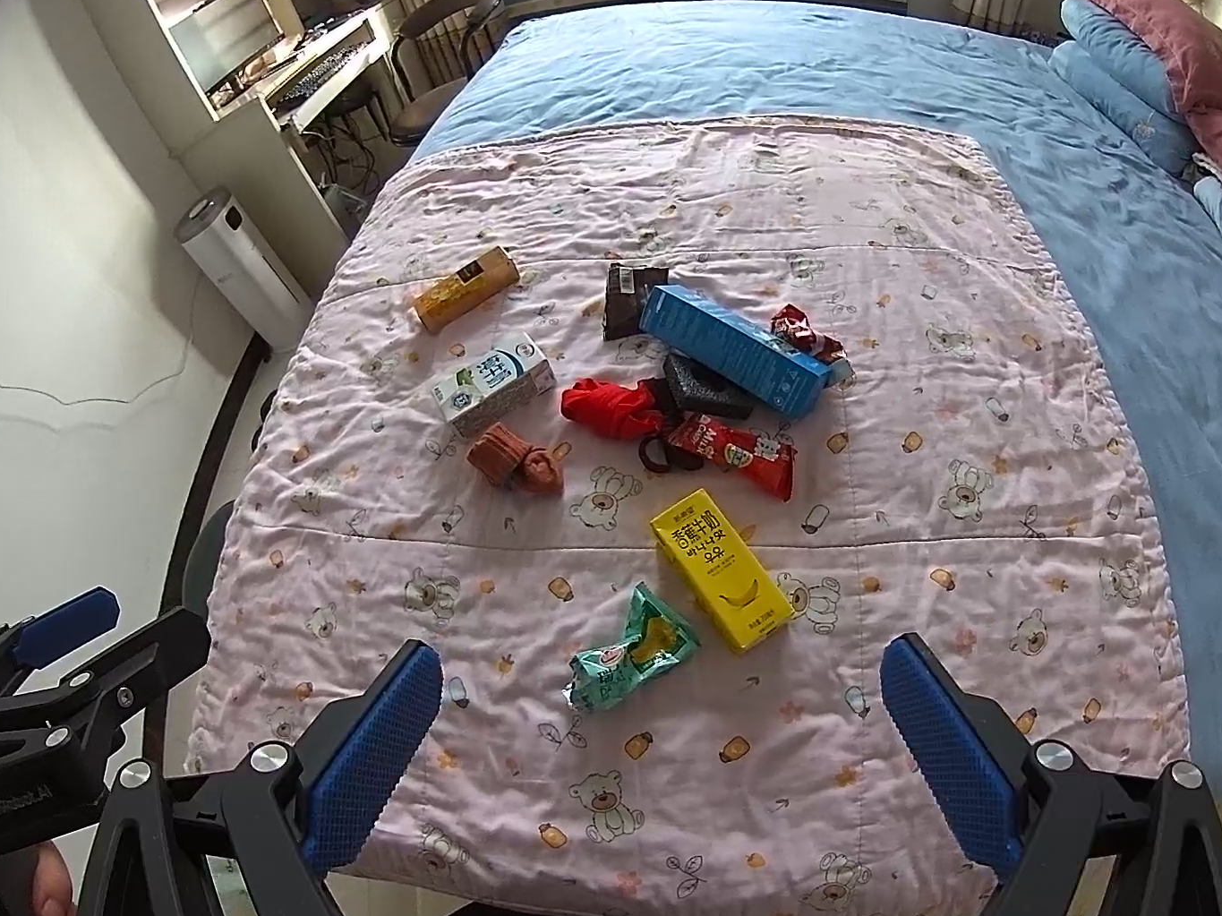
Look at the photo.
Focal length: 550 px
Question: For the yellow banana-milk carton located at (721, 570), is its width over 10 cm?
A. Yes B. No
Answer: B. No

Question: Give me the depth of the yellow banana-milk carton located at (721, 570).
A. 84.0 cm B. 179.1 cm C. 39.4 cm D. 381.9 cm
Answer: C. 39.4 cm

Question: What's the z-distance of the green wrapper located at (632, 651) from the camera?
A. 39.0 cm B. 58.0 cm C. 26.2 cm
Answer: A. 39.0 cm

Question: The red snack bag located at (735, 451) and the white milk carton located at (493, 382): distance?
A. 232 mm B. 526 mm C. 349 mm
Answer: A. 232 mm

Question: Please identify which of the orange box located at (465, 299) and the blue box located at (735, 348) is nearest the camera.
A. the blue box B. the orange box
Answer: A. the blue box

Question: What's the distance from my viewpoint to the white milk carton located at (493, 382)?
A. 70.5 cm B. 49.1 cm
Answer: B. 49.1 cm

